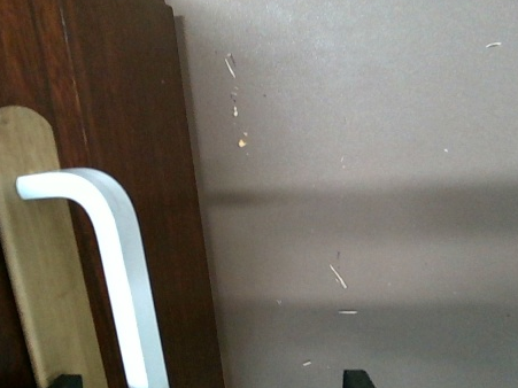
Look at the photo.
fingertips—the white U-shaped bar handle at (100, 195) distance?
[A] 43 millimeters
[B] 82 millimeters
B
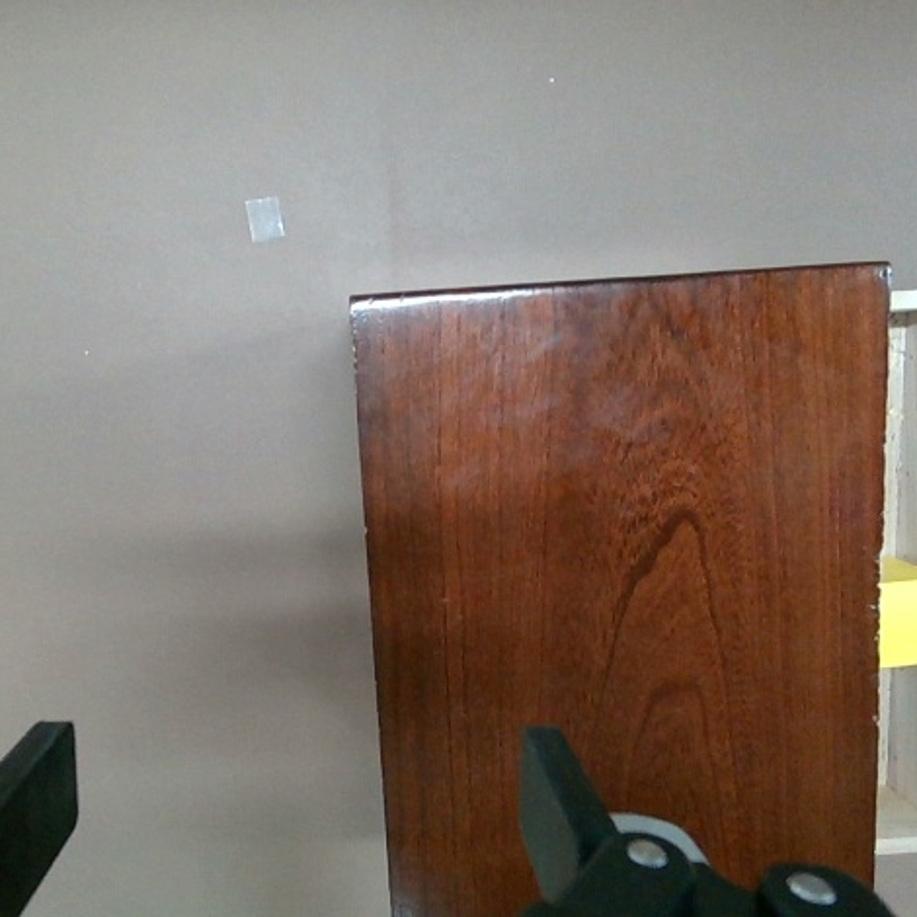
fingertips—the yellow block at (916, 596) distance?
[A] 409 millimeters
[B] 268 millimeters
A
